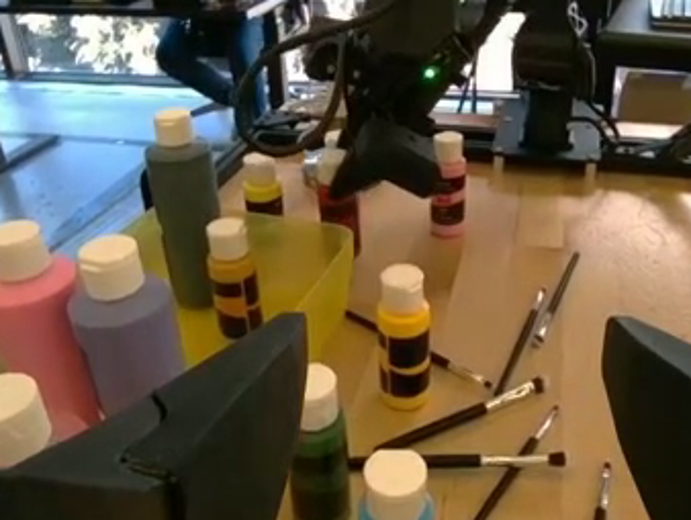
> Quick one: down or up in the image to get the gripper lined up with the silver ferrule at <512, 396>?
down
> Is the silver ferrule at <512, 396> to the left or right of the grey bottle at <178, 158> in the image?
right
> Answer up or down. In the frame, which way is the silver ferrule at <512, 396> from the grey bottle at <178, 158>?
down
